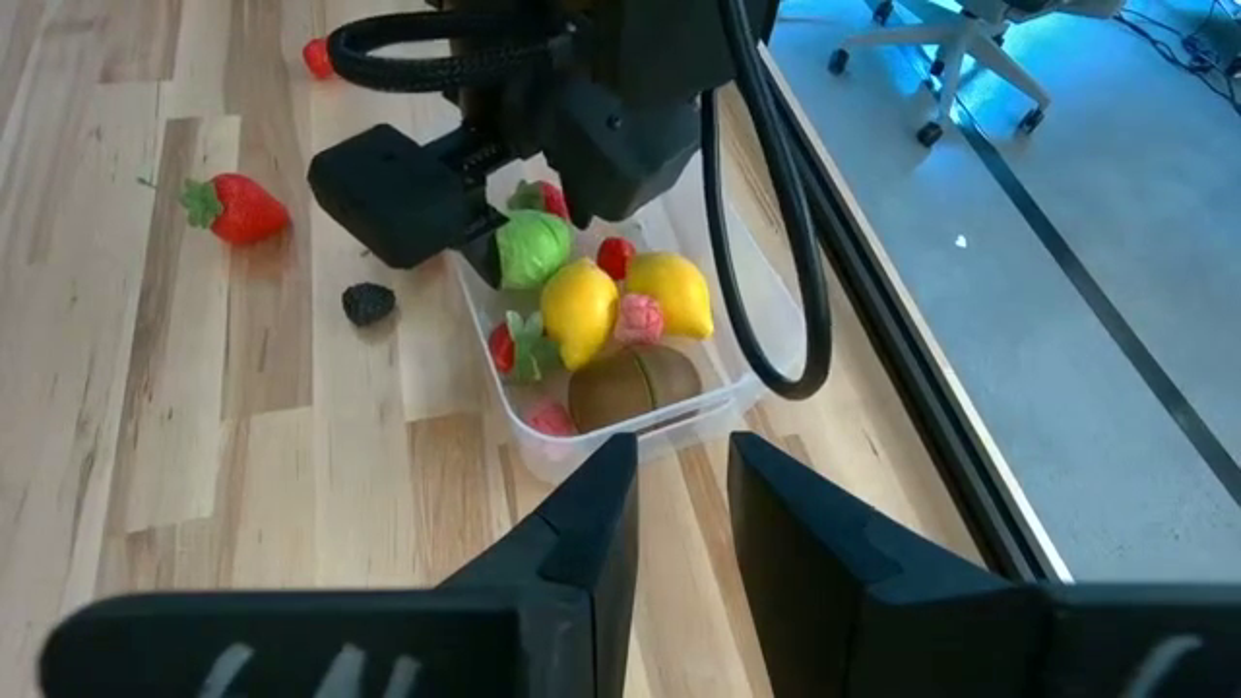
Which horizontal direction does the red berry at pixel (617,251) take toward the strawberry at pixel (229,204) in this image, right or left?
A: left
B: right
A: left

I need the dark berry at pixel (369,301) at the red berry at pixel (617,251). Do I move it left or right in the picture?
A: right
B: left
A: right

Is the strawberry at pixel (229,204) too wide to fit in a gripper that opens to 1.6 cm?
A: Yes
B: No
A: Yes

